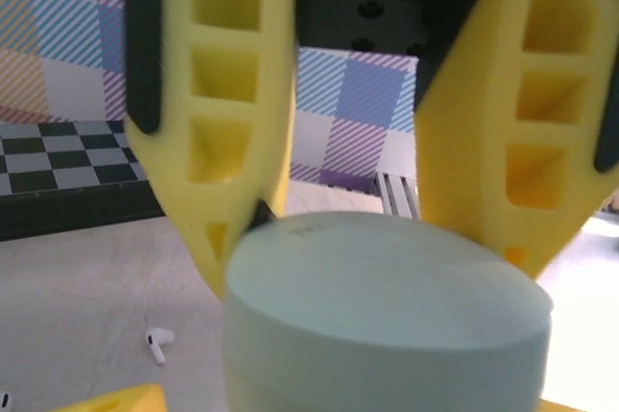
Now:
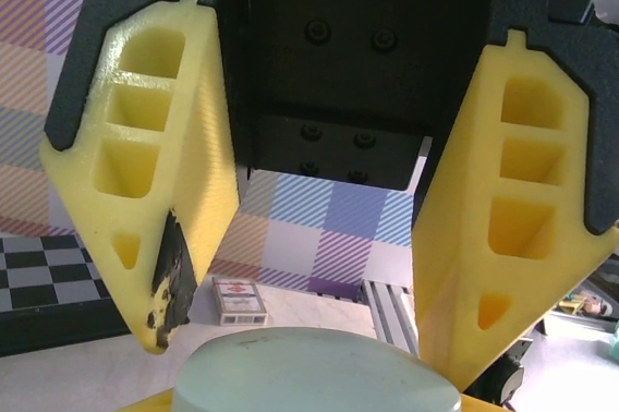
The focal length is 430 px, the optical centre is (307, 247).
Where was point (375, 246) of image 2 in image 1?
[390, 136]
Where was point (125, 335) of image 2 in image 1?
[130, 222]
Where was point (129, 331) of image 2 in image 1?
[133, 218]
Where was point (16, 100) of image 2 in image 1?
out of view
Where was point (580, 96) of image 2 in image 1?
moved
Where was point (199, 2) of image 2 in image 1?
out of view
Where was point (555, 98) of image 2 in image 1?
moved
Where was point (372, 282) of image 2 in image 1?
[386, 175]
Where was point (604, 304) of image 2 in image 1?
out of view
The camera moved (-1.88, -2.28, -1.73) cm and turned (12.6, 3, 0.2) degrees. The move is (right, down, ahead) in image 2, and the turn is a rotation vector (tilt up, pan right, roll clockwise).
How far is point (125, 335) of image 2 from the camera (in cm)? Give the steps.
Same point in image 1: (130, 222)
Lens distortion: small
Without the rotation = (130, 222) rotated by (-12.6, -3, -0.2) degrees = (101, 318)
Shift in x = 101 − 125 = -24 px
Pixels from centre = 101 − 307 = -206 px
Depth = (focal length × move right − pixels from centre × move ahead) / shift = (430 × (-1.88) − (-206) × (-1.73)) / (-24) = (-808.4 − 356.38) / (-24) = -1164.78 / (-24) = 48.5 cm
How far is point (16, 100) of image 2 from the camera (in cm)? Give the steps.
Same point in image 1: out of view, so can't triangulate
Estimated depth ≈ 61.6 cm
